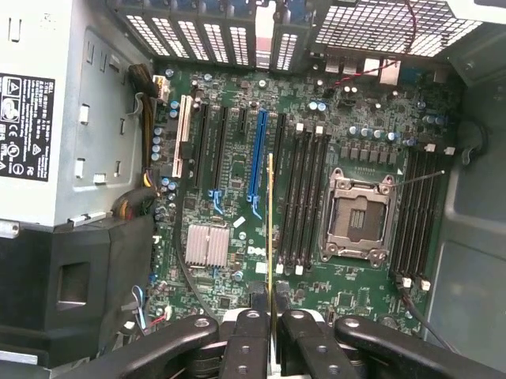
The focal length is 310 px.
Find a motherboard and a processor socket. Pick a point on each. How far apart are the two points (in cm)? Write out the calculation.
Motherboard: at (356, 229), depth ≈ 33.7 cm
Processor socket: at (357, 211), depth ≈ 33.7 cm
Offset in the image plane ≈ 2.0 cm
Depth offset = 33.7 - 33.7 = 0.0 cm
Total distance = √(offset in the image plane² + depth offset²) = √(2.0² + 0.0²) = 2.0 cm
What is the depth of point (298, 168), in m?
0.335
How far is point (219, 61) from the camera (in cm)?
31.7
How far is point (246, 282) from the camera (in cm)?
34.7
